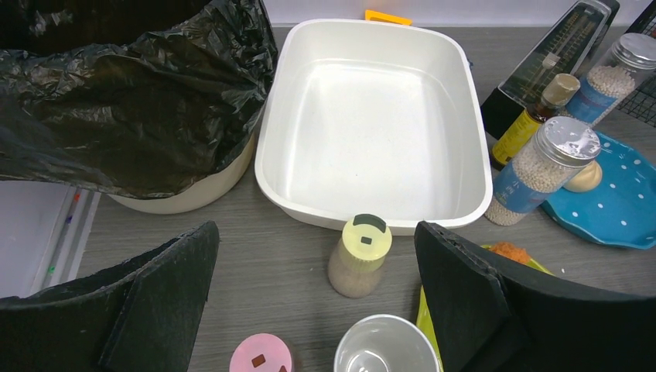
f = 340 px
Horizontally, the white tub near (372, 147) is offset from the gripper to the right.
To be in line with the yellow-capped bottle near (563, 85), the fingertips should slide 268 mm to the right.
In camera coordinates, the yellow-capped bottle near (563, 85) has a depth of 370 mm.
